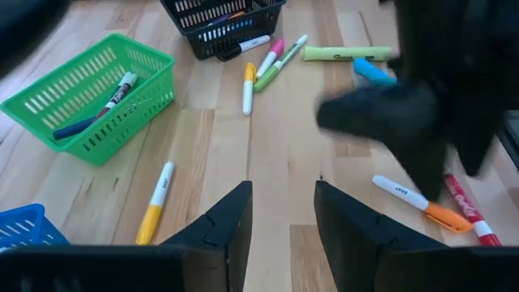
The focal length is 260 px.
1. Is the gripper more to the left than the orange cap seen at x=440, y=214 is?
yes
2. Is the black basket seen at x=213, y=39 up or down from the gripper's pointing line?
up
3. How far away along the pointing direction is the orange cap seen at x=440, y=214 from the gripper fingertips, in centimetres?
10.4 cm
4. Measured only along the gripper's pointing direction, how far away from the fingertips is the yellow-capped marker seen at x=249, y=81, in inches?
9.9 in
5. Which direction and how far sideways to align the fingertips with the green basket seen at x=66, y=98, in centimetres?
24.7 cm to the left
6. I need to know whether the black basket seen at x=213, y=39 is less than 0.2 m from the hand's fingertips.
no
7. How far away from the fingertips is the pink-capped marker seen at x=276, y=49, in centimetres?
30.5 cm
